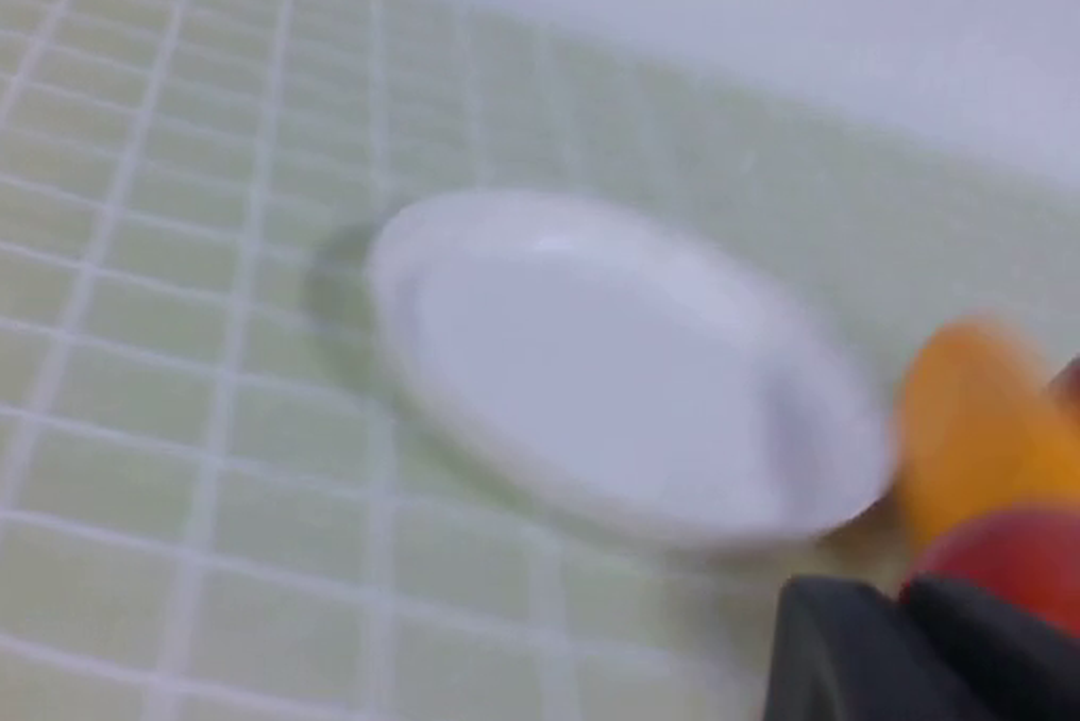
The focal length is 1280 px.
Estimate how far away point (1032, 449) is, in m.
0.375
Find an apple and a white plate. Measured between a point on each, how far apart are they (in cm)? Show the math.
Apple: at (1017, 554), depth ≈ 31.9 cm
White plate: at (613, 362), depth ≈ 45.0 cm
Gap in the image plane ≈ 9.2 cm
Depth gap = 45.0 - 31.9 = 13.1 cm
Straight-line distance = √(gap in the image plane² + depth gap²) = √(9.2² + 13.1²) = 16.0 cm
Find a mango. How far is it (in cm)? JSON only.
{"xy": [974, 434], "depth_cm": 39.4}
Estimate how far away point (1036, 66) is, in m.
0.730
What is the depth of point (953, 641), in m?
0.097
